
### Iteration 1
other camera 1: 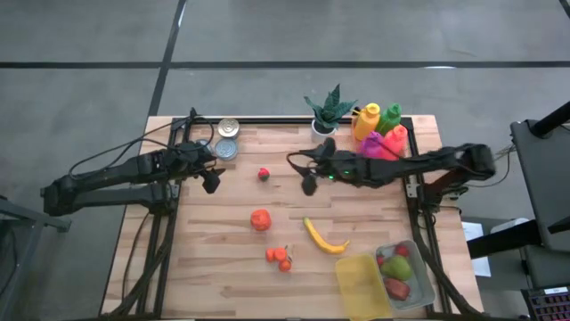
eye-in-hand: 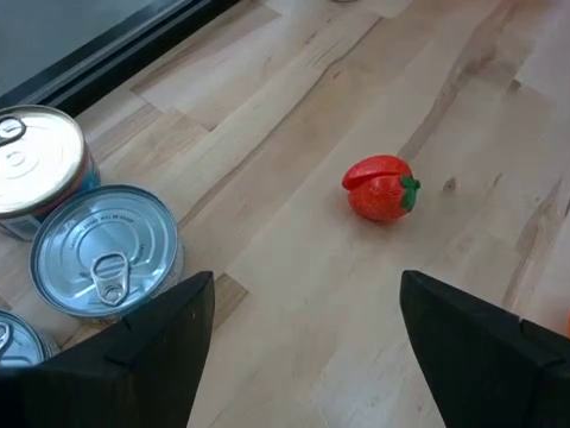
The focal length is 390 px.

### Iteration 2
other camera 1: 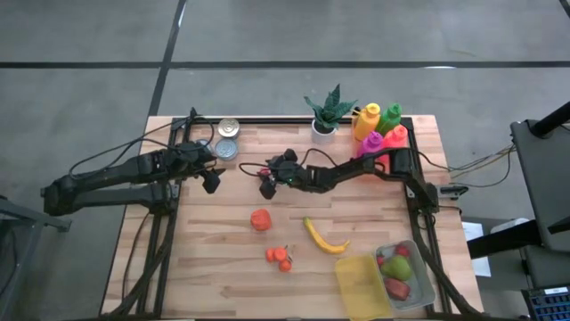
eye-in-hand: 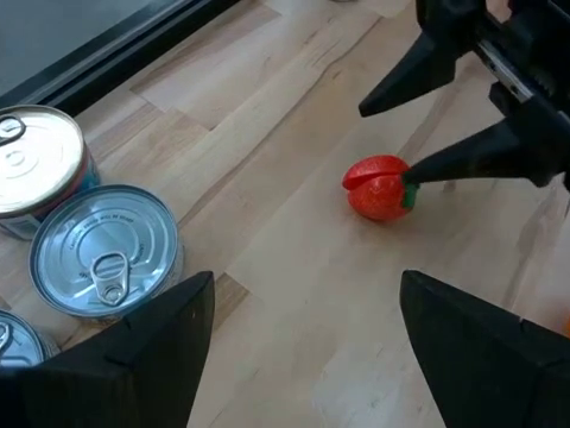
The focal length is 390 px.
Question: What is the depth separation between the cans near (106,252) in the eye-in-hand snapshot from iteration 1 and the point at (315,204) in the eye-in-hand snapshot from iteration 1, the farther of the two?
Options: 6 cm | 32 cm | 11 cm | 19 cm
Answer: 6 cm

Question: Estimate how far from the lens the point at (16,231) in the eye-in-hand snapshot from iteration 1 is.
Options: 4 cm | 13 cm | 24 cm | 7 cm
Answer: 24 cm

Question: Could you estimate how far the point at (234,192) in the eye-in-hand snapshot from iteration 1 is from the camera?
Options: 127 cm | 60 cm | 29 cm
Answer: 29 cm

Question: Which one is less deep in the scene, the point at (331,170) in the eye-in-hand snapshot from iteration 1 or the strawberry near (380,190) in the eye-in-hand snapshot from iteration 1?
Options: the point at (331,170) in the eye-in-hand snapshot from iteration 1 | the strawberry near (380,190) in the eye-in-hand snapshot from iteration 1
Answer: the strawberry near (380,190) in the eye-in-hand snapshot from iteration 1

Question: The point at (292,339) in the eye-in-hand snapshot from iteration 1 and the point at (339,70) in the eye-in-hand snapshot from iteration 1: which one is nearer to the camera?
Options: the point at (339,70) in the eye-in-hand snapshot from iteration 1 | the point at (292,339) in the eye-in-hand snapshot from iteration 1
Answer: the point at (292,339) in the eye-in-hand snapshot from iteration 1

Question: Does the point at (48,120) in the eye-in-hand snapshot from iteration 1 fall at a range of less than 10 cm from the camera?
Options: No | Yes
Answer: No

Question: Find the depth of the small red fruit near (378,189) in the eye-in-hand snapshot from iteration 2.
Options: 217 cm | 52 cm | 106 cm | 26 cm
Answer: 26 cm

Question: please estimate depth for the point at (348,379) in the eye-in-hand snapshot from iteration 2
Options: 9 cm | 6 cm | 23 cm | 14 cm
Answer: 23 cm

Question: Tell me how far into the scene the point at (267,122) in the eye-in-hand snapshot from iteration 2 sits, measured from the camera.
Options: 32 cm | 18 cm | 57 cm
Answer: 32 cm

